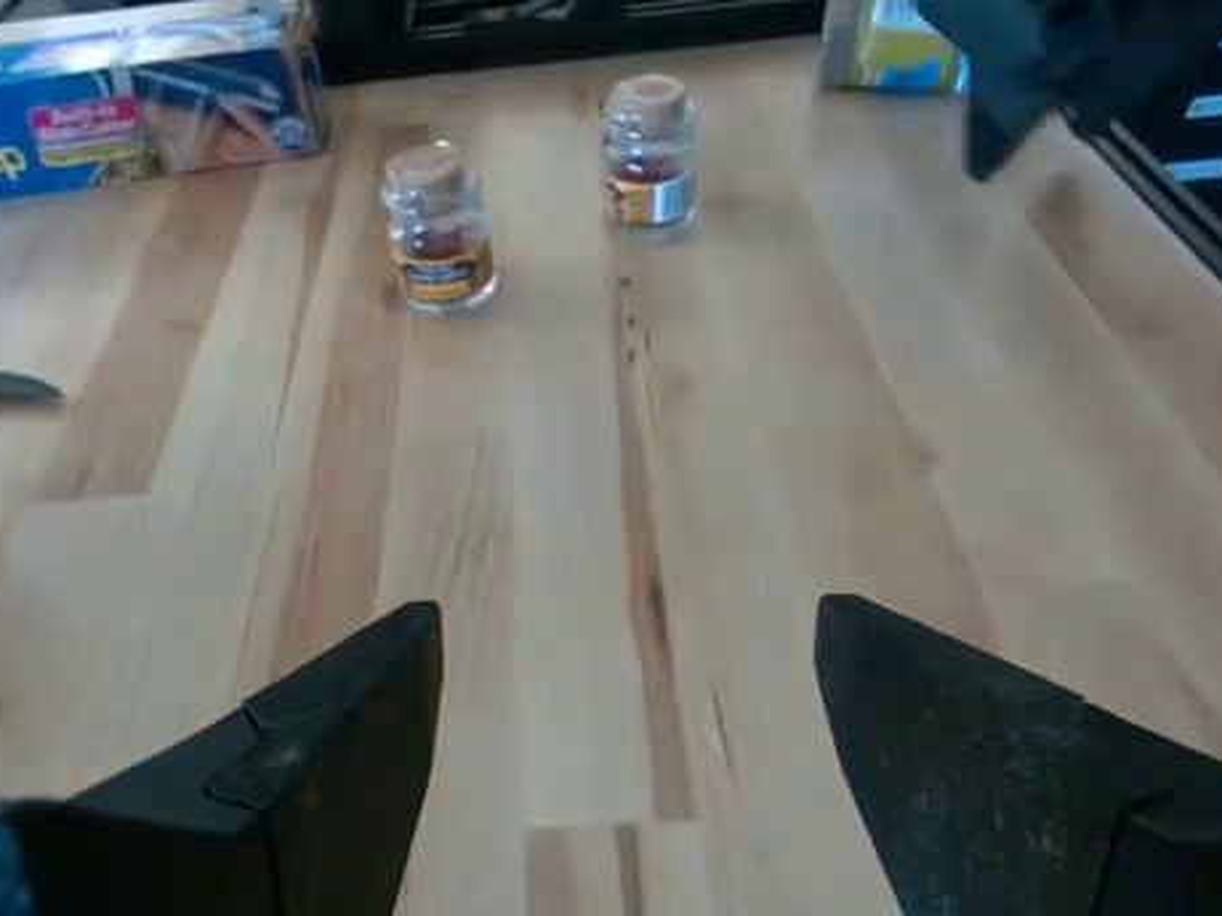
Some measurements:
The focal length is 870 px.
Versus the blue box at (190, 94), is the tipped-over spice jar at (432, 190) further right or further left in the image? Right
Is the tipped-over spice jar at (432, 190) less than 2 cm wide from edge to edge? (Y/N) N
